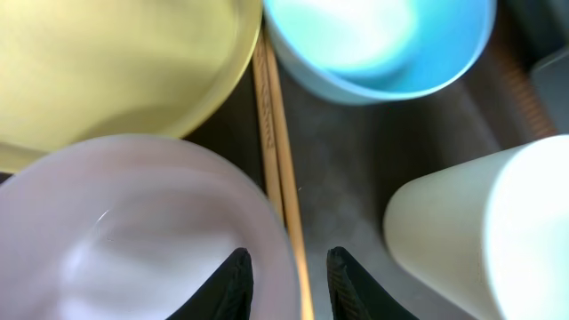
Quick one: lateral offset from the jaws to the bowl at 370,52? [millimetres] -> The left-right offset of the bowl at 370,52 with respect to the end effector is 52 millimetres right.
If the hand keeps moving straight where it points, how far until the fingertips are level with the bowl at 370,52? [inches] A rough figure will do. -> Looking down the gripper's axis, the fingertips are behind the bowl at 370,52 by 5 inches.
